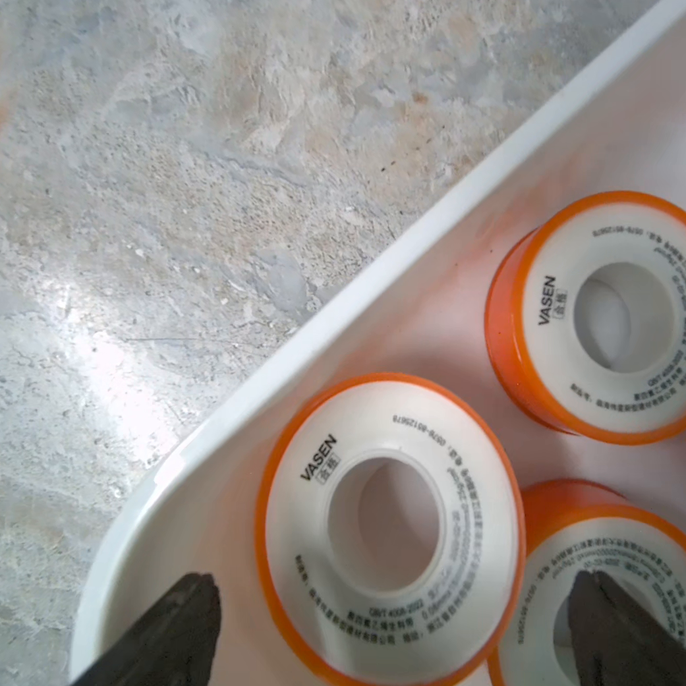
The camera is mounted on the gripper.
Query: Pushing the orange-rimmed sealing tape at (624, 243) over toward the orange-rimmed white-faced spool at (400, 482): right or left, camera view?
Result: left
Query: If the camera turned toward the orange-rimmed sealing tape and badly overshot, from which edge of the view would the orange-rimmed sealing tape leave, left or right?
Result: left
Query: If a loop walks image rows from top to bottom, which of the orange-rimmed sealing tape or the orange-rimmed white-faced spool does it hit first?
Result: the orange-rimmed sealing tape
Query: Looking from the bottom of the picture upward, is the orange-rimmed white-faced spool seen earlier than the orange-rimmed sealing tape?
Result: yes
